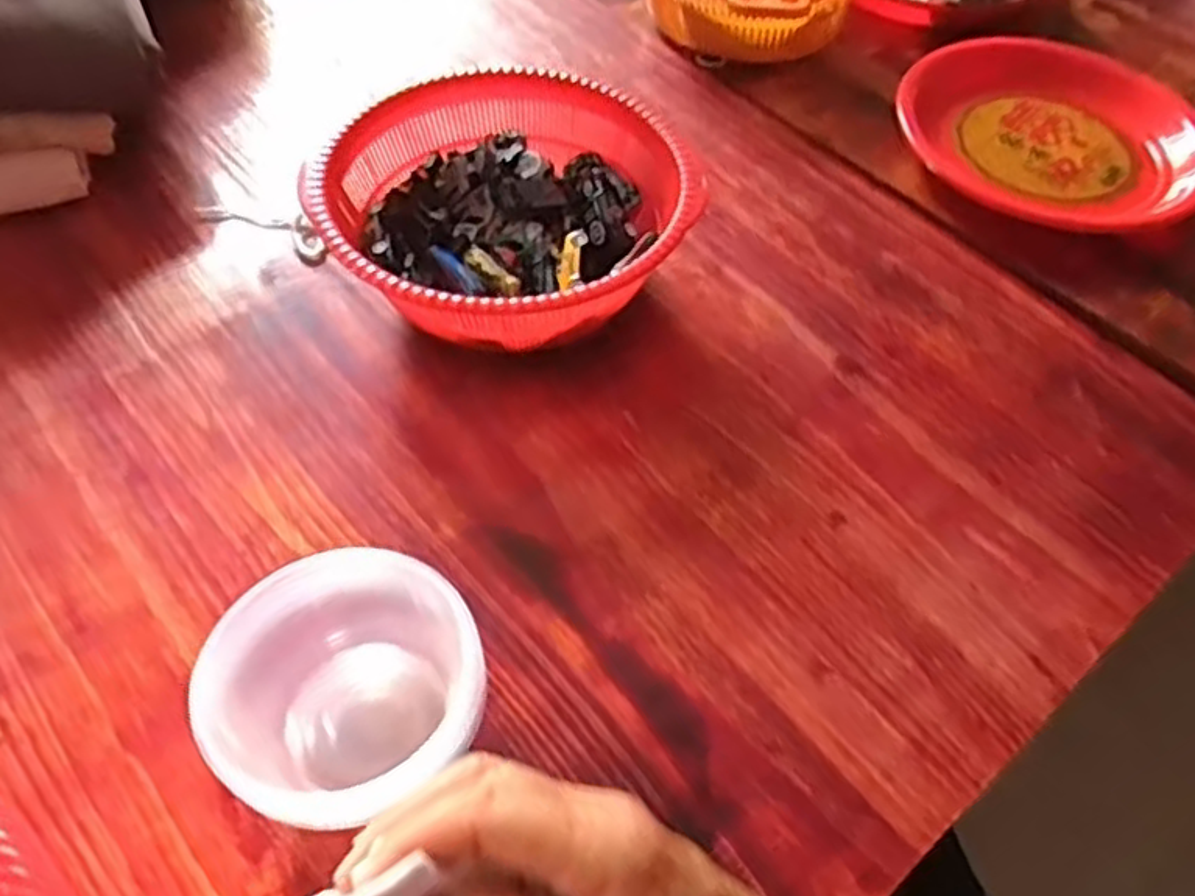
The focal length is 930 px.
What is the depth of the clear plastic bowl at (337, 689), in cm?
42.3
